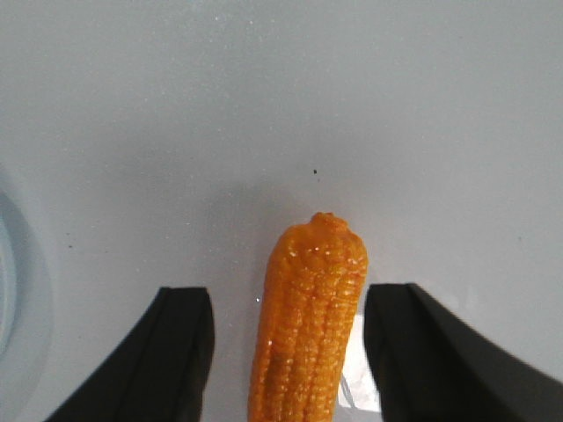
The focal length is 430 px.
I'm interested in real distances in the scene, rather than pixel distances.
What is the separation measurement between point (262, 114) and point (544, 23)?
0.153 metres

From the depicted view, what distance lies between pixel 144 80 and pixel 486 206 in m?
0.194

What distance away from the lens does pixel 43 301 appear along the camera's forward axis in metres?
0.241

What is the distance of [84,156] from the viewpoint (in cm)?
24.0

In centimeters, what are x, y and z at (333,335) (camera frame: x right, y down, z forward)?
(2.4, 5.9, 19.0)

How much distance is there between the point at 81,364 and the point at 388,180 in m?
0.194

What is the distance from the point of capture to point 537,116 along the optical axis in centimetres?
22.5

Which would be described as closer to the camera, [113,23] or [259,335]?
[259,335]

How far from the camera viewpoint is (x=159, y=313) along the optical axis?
100 mm

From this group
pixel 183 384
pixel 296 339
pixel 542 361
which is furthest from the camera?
pixel 542 361

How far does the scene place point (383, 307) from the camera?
0.343 ft

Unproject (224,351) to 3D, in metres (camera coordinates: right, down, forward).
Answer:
(-0.029, 0.081, 0.234)

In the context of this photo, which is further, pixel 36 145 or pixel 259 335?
pixel 36 145

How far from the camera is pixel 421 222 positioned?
0.228 meters

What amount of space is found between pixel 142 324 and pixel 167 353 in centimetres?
1.2

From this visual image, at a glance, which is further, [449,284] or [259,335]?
[449,284]

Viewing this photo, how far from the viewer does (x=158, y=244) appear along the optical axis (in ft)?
0.778

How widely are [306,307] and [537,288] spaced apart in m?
0.125

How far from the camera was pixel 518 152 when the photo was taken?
8.86 inches

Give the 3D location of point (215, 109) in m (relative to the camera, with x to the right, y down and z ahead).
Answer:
(-0.035, -0.050, 0.236)

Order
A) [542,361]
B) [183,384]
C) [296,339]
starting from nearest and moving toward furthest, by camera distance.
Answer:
[183,384], [296,339], [542,361]

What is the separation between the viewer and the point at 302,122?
0.233m

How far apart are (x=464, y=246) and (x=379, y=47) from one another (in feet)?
0.372
